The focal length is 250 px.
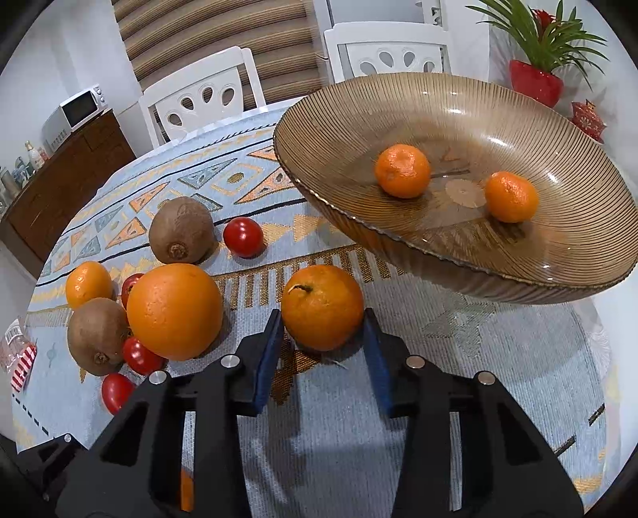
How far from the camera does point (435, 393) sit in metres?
0.061

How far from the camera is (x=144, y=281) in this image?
0.352 feet

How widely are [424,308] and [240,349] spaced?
0.096m

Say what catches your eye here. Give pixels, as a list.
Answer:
- bowl (577, 191)

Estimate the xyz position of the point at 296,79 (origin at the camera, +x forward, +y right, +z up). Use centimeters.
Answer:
(136.7, -15.4, 120.8)

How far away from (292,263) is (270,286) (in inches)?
0.84

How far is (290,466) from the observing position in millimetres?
85

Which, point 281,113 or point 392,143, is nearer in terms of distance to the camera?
point 392,143

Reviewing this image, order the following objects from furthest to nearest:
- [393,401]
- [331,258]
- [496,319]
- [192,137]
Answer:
[192,137] > [331,258] > [496,319] > [393,401]

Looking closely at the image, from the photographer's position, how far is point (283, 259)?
6.53 inches

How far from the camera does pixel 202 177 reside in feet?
0.861

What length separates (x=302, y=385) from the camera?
0.112 metres

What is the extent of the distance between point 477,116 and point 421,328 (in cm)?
23.2

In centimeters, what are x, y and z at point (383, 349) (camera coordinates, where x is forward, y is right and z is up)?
(8.8, 2.5, -3.6)

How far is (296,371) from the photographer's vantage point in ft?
0.385

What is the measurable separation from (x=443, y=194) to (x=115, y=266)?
33.2cm

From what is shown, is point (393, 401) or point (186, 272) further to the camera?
point (186, 272)

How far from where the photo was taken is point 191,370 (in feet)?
0.409
